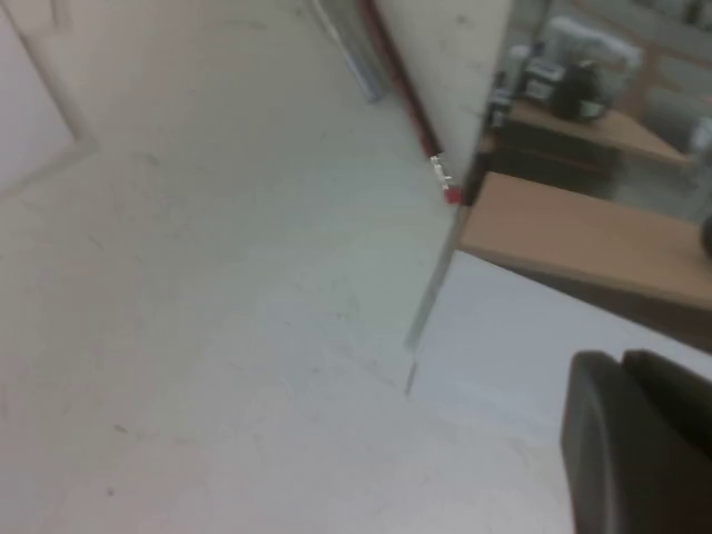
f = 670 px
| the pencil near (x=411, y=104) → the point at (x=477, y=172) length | 4.1cm |
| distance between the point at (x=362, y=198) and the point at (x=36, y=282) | 14.2cm |
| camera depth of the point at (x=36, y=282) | 28.6cm |
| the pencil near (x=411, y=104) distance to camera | 28.8cm |
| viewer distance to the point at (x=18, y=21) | 30.5cm |
